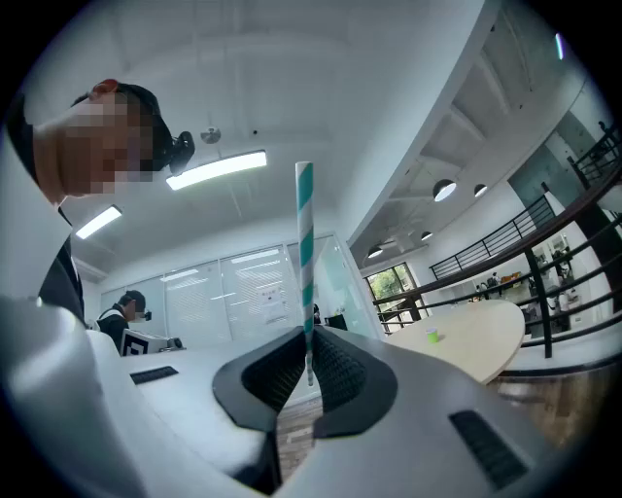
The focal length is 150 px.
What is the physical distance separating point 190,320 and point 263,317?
3.575 feet

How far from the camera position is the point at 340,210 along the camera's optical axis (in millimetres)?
2552

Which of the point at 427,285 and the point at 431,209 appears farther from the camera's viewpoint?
the point at 431,209

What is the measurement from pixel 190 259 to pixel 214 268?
0.506 m

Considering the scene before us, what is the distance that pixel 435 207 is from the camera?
492.3cm

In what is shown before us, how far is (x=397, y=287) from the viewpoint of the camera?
591.8 centimetres

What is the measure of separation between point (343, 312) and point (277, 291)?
1533 millimetres

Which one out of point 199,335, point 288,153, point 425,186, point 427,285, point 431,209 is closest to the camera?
point 427,285

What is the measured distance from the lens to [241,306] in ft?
5.962

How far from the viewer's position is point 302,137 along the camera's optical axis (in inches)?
76.56

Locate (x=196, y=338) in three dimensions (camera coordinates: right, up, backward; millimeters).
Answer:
(-1593, -1222, -1524)

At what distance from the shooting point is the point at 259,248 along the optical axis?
2.185m

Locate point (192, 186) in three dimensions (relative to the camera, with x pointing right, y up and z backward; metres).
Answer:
(-1.994, 1.077, -1.932)

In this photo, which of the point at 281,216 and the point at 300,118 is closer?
the point at 300,118

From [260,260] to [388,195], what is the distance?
195.3 cm

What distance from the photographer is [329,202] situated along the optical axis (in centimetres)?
279.5

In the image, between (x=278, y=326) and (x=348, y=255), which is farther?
(x=348, y=255)

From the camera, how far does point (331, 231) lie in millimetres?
2531

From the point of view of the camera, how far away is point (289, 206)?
261.5 cm

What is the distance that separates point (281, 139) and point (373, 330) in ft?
10.461

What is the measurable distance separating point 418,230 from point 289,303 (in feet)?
22.390

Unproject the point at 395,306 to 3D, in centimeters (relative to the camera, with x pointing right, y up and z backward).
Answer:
(338.6, -230.0, -529.7)

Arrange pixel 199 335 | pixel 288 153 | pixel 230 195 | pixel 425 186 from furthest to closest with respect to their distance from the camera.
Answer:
pixel 425 186 > pixel 230 195 > pixel 288 153 > pixel 199 335
